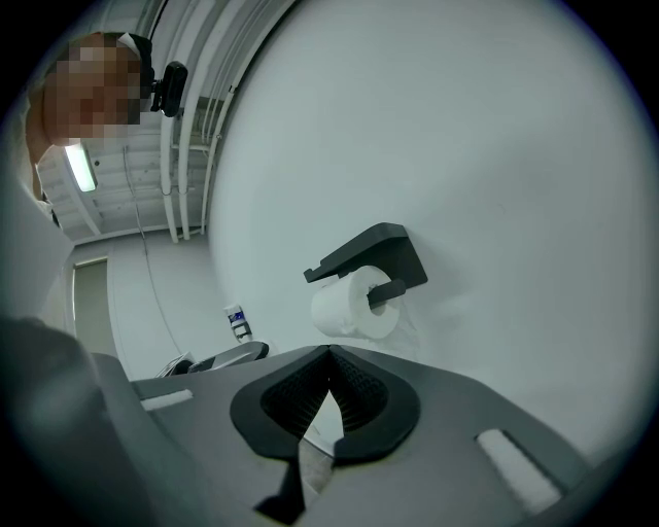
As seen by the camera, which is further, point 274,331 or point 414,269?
point 274,331

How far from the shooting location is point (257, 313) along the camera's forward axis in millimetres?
753

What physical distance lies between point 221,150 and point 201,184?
0.59 meters

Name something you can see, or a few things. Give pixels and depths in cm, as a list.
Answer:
- holder (371, 257): 26.8 cm
- bottle (240, 324): 94.4 cm
- roll (356, 304): 16.9 cm

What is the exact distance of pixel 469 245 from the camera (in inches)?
6.45

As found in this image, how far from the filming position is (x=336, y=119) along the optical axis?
0.24 meters

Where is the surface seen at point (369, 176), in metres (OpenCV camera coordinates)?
(0.066, -0.149, 0.239)

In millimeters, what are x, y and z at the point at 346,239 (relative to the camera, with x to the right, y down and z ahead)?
(32, -49, 300)

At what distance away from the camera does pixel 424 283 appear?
0.22 metres

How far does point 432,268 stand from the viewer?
0.20 meters

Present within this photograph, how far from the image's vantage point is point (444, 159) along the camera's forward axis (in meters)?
0.16

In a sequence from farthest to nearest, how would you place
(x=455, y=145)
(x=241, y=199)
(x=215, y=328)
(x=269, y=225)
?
(x=215, y=328), (x=241, y=199), (x=269, y=225), (x=455, y=145)

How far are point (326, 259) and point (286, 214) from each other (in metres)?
0.26

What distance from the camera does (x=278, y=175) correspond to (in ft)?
1.37

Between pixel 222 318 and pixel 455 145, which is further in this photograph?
pixel 222 318

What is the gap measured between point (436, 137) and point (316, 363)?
0.955 ft

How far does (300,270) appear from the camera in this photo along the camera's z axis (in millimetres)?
424

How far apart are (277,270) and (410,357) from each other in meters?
0.45
